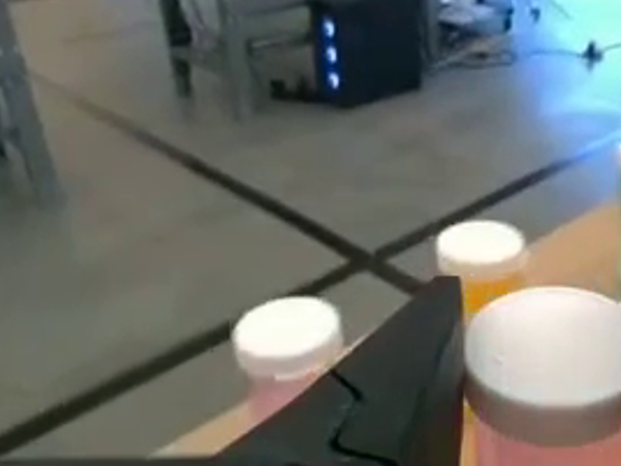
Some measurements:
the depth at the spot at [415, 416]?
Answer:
roughly 2.7 in
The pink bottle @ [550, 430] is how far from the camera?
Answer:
roughly 3.7 in
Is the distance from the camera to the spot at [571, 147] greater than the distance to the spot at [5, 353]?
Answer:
yes
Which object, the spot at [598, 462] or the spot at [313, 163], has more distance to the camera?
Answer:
the spot at [313, 163]
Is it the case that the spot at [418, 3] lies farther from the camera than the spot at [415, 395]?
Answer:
yes
